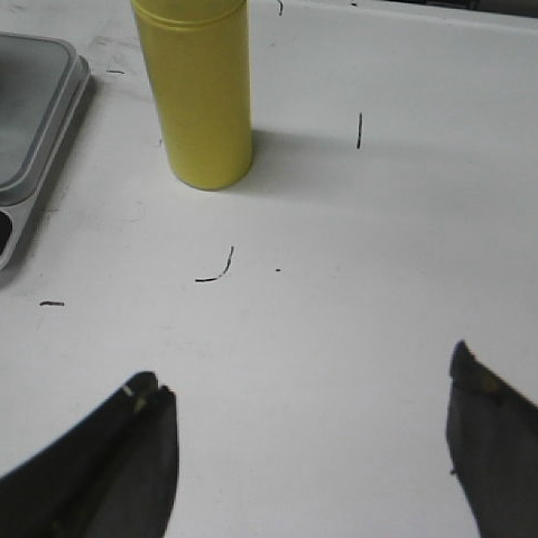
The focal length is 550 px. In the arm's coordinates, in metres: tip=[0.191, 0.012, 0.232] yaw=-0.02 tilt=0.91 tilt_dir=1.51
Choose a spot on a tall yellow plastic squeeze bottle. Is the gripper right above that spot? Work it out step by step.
Tall yellow plastic squeeze bottle: pixel (193, 39)
Where the gripper would land: (297, 527)
Error right in the image ~ -0.054 m
Error up in the image ~ 0.223 m
Image right, in the arm's axes = (cos(yaw), sin(yaw)) = (cos(-0.02), sin(-0.02)) = (1.000, -0.020)
Image up, in the arm's axes = (-sin(yaw), cos(yaw)) = (0.020, 1.000)
Move = error right * image right + error up * image up = -0.054 * (1.000, -0.020) + 0.223 * (0.020, 1.000) = (-0.050, 0.224) m
Goal = tip + move = (0.191, 0.012) + (-0.050, 0.224) = (0.141, 0.236) m
Distance to move = sqrt((-0.050)**2 + 0.224**2) = 0.230 m
Lined up (within 0.02 m)? 0.230 >= 0.02, so no
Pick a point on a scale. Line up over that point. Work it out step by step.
Scale: pixel (3, 137)
Where the gripper would land: (297, 527)
Error right in the image ~ -0.198 m
Error up in the image ~ 0.238 m
Image right, in the arm's axes = (cos(yaw), sin(yaw)) = (cos(-0.02), sin(-0.02)) = (1.000, -0.020)
Image up, in the arm's axes = (-sin(yaw), cos(yaw)) = (0.020, 1.000)
Move = error right * image right + error up * image up = -0.198 * (1.000, -0.020) + 0.238 * (0.020, 1.000) = (-0.193, 0.242) m
Goal = tip + move = (0.191, 0.012) + (-0.193, 0.242) = (-0.002, 0.254) m
Distance to move = sqrt((-0.193)**2 + 0.242**2) = 0.310 m
Lined up already (within 0.02 m)? 0.310 >= 0.02, so no
